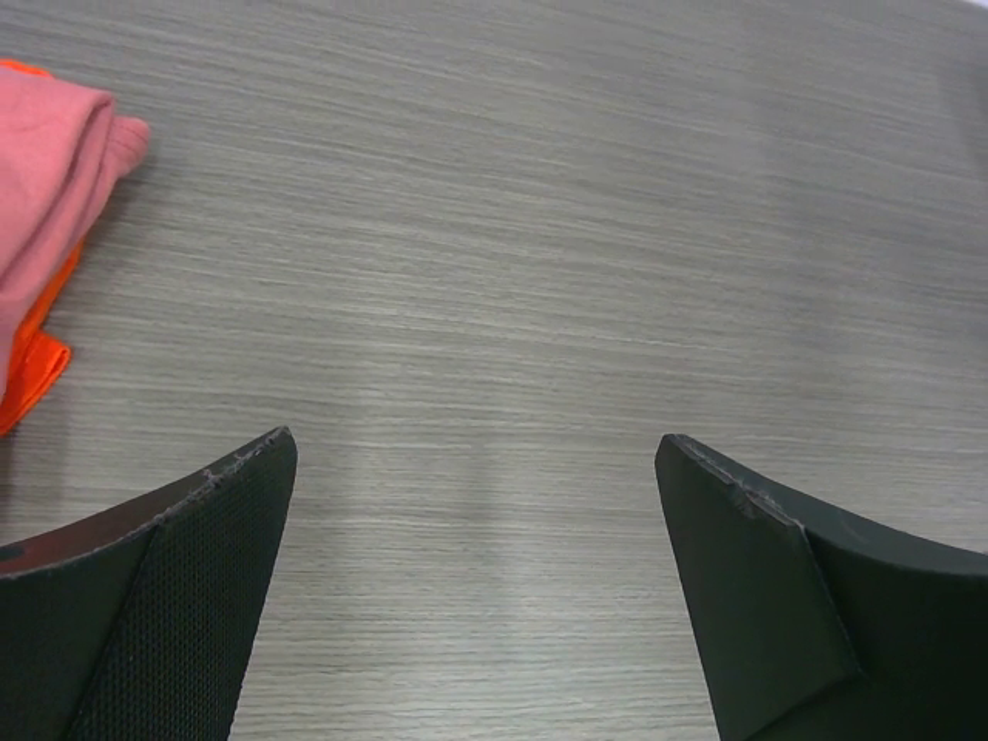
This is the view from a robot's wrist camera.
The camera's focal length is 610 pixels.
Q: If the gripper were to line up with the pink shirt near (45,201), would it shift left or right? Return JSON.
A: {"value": "left"}
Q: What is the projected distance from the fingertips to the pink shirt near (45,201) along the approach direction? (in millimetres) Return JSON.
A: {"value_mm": 121}
